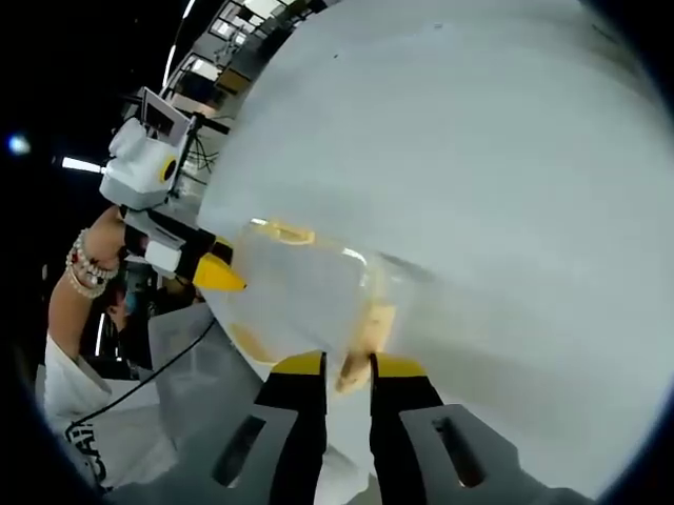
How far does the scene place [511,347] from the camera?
4.64 inches

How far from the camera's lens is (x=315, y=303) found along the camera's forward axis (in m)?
0.24

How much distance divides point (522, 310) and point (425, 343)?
8.1cm

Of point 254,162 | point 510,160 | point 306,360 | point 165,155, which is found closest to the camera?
point 306,360

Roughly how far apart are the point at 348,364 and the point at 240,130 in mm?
684

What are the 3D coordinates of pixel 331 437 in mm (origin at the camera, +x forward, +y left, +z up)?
(196, 16, -211)

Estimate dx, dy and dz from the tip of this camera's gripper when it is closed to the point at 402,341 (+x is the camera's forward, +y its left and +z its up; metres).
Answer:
(0.045, -0.037, -0.016)

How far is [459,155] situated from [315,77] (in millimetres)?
364

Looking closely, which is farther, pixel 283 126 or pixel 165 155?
pixel 283 126

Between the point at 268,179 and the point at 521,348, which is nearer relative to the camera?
the point at 521,348

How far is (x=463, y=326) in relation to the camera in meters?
0.14

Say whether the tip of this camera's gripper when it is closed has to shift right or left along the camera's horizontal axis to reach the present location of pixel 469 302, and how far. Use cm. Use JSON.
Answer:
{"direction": "right", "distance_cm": 8.1}

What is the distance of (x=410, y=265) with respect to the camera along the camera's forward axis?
18.0 cm

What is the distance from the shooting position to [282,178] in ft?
1.05

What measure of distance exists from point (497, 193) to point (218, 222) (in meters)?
0.55

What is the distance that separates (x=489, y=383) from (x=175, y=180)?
2.832 feet

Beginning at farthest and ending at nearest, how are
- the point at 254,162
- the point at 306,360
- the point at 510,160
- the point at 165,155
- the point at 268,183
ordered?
the point at 254,162 → the point at 268,183 → the point at 165,155 → the point at 510,160 → the point at 306,360

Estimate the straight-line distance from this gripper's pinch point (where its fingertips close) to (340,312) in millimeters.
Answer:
88

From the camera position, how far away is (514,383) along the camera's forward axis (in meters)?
0.11

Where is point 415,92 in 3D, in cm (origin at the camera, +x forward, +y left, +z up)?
(19.8, -8.1, 19.0)

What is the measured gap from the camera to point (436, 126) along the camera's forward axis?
7.04 inches

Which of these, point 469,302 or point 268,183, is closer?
point 469,302

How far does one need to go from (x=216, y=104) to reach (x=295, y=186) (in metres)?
5.39

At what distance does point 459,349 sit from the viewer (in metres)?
0.14

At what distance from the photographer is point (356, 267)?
0.694 ft

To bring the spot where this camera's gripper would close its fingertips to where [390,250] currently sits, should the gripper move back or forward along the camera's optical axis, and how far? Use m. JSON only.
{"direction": "forward", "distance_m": 0.066}

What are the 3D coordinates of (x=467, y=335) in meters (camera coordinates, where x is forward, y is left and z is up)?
(0.141, -0.091, -0.059)
